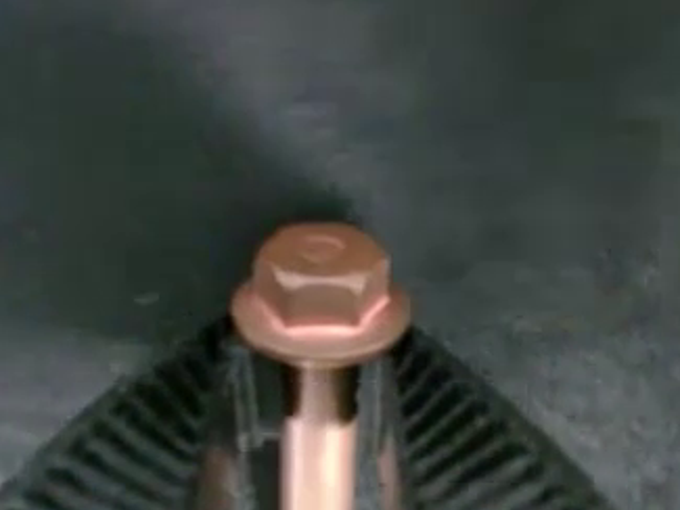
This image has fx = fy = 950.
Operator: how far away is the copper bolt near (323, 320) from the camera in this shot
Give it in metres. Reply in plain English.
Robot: The copper bolt near (323, 320) lies at roughly 0.11 metres from the camera.
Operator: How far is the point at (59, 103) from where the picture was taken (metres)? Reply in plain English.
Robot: The distance from the camera to the point at (59, 103) is 0.11 metres.
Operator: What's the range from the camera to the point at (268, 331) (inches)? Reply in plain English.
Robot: The point at (268, 331) appears at a camera distance of 4 inches.
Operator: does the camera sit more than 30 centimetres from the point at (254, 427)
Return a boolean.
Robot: false
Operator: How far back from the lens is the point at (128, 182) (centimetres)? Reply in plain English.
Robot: The point at (128, 182) has a depth from the camera of 11 centimetres.
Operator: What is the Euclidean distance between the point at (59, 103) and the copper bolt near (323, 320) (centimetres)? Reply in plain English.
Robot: The copper bolt near (323, 320) lies at a distance from the point at (59, 103) of about 4 centimetres.
